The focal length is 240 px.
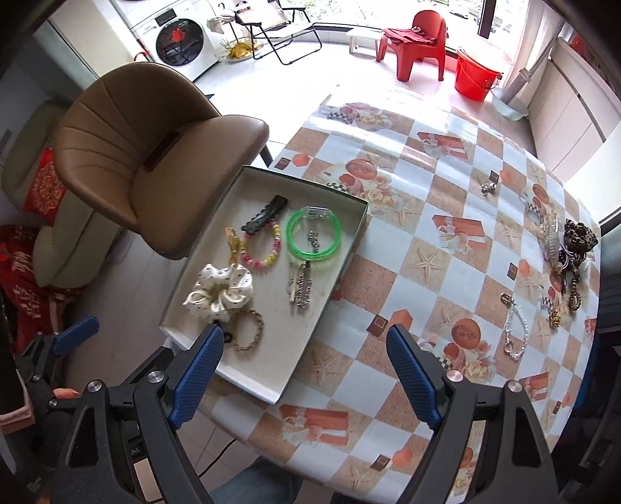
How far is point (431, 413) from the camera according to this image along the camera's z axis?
6.5cm

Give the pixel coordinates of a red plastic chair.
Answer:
(432, 25)

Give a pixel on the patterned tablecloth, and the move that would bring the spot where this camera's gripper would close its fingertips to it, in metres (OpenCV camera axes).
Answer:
[447, 239], offset (0.213, -0.075, 0.181)

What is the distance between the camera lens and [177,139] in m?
0.645

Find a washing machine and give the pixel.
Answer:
(181, 41)

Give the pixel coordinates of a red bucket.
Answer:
(475, 79)

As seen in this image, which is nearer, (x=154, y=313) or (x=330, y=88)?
(x=154, y=313)

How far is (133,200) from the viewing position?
2.043 ft

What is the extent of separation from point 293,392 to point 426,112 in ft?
1.839

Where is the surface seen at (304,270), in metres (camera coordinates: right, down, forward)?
(0.000, 0.007, 0.327)

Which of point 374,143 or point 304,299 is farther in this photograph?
point 374,143

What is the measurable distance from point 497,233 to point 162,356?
46.0 centimetres

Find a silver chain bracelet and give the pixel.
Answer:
(516, 328)

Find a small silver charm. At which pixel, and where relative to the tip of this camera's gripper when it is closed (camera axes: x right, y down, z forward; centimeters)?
[486,188], offset (32.3, -17.4, 18.7)

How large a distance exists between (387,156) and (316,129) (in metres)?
0.144

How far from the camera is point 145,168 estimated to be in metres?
0.645

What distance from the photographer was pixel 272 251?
1.100 feet

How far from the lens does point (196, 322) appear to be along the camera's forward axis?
0.336 m

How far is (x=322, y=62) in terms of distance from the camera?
1317 millimetres

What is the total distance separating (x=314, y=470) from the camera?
0.806 feet

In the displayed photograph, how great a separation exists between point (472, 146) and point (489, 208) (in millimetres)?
138

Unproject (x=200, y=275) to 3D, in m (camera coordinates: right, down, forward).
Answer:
(-0.144, 0.014, 0.311)
